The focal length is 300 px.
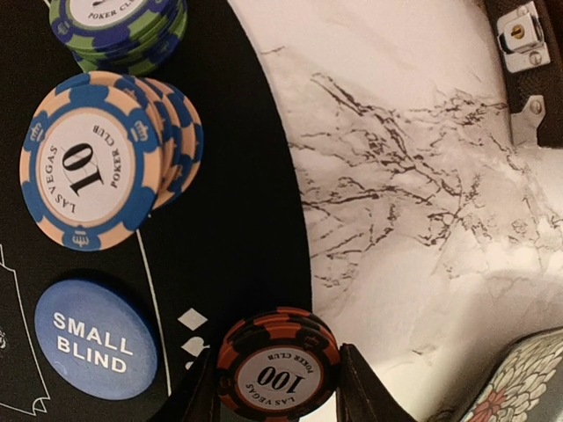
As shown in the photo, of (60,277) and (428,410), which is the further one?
(428,410)

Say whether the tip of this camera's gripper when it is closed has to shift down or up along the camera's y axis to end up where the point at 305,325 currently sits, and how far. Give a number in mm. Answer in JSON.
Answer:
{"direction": "up", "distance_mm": 18}

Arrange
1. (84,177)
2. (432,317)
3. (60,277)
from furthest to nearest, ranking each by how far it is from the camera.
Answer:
(432,317) → (60,277) → (84,177)

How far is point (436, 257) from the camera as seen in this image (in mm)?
105

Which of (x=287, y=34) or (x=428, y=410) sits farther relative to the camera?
(x=428, y=410)

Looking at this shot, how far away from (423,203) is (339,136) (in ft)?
0.131

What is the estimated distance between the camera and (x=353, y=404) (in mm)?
63

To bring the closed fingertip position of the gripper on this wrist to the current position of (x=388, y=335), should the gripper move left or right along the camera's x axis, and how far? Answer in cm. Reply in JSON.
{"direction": "right", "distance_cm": 4.3}

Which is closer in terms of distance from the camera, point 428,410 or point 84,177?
point 84,177

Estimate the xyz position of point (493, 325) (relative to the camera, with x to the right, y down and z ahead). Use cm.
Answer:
(10.8, 5.7, 11.4)

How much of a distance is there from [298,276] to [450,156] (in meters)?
0.073

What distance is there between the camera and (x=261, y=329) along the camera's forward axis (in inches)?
3.18

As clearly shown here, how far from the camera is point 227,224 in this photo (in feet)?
0.296

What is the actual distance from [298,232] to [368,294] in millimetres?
36

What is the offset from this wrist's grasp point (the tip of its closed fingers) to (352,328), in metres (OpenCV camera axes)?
(0.027, -0.008, 0.009)

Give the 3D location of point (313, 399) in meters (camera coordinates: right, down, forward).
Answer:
(0.013, 0.062, 0.085)

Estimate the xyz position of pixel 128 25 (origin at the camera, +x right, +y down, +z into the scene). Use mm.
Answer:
(-38, -48, 63)

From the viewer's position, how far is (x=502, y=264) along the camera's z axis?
0.366ft

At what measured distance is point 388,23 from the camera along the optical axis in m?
0.093

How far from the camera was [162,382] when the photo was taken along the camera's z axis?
0.092 meters

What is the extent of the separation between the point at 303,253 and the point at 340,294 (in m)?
0.022

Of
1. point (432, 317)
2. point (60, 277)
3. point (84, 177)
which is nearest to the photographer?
point (84, 177)

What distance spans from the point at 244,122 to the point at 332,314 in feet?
0.230

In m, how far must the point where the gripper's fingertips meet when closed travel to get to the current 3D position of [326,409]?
0.038

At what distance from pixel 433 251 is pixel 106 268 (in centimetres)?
11.6

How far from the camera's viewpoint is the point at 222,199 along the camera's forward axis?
0.089 metres

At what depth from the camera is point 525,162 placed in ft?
0.355
